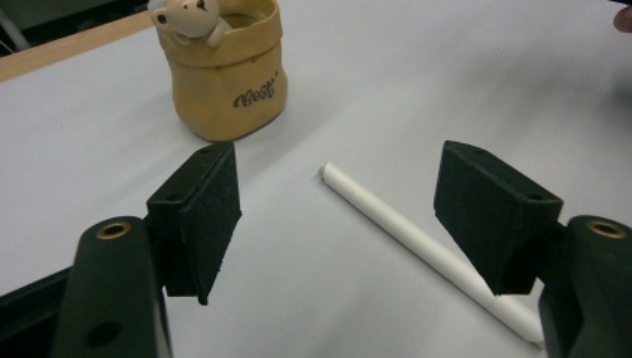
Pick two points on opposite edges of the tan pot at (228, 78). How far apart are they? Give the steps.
Real size ≈ 7.4 cm
Edges: (173, 82), (281, 57)
Size in pixels = sqrt((281 - 173)^2 + (82 - 57)^2) = 111 px
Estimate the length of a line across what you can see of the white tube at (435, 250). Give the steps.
Real size ≈ 1.3 cm
Edges: (426, 263), (440, 244)
Size in pixels = sqrt((440 - 426)^2 + (263 - 244)^2) = 24 px
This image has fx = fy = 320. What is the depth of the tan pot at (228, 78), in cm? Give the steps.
Depth = focal length * real size / size in pixels = 320 * 7.4 / 111 = 21.3 cm
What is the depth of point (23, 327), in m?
0.059
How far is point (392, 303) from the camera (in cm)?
16.2
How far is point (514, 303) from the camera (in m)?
0.152
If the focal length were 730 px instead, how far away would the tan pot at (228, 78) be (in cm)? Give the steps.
Depth = focal length * real size / size in pixels = 730 * 7.4 / 111 = 48.7 cm
